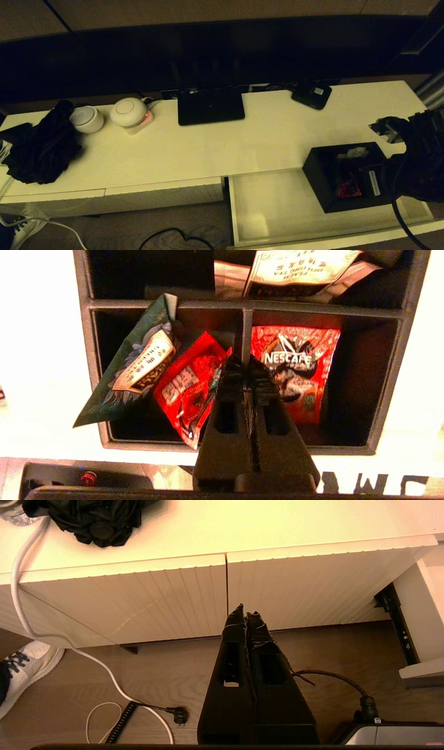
Looking at this photo, what's the depth of the spot at pixel [75, 470]? Reply in plain English. Its depth is about 47 centimeters.
Please estimate how far the spot at pixel [129, 478] lies from the spot at pixel [47, 475]. Reply in plain English. Best guess: 18 centimeters.
How far back from the lens is the spot at pixel [129, 478]? Reply in plain English. I'd estimate 47 centimeters.
From this vantage point, how far off is the spot at pixel [47, 475]? Reply in plain English. Around 48 centimeters.
